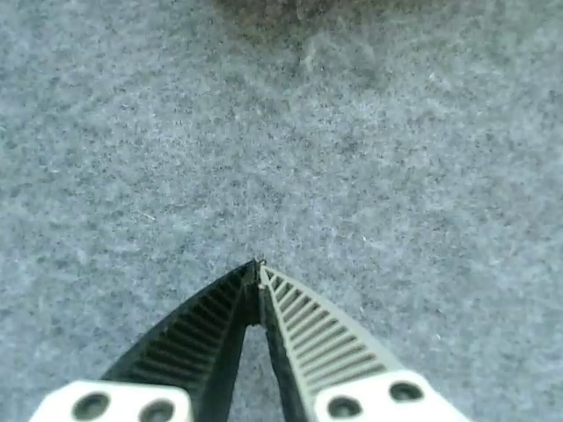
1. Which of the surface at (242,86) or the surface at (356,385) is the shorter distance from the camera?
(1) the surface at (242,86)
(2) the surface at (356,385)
(2) the surface at (356,385)
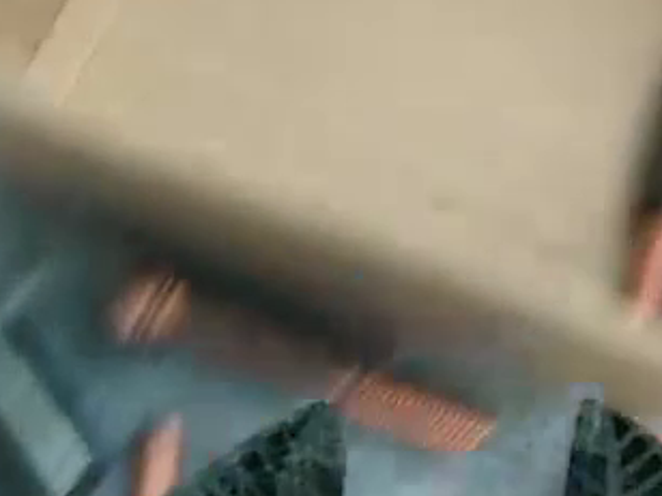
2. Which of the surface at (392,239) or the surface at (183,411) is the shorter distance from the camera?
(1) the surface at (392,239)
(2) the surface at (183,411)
(1) the surface at (392,239)
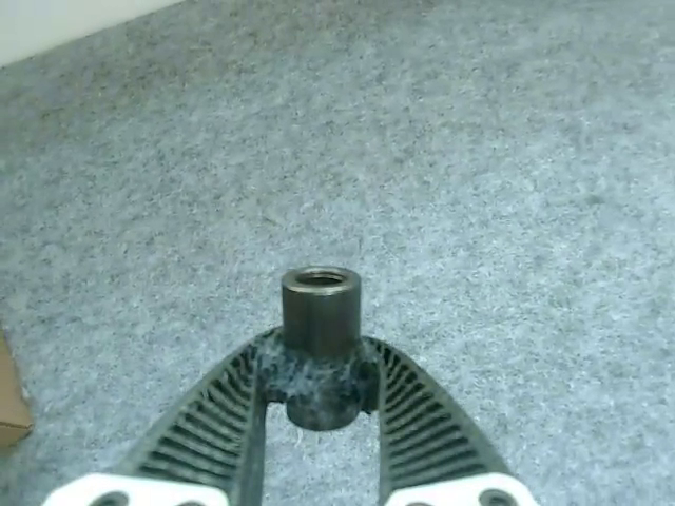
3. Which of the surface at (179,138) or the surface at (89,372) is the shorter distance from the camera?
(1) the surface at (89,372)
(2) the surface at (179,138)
(1) the surface at (89,372)
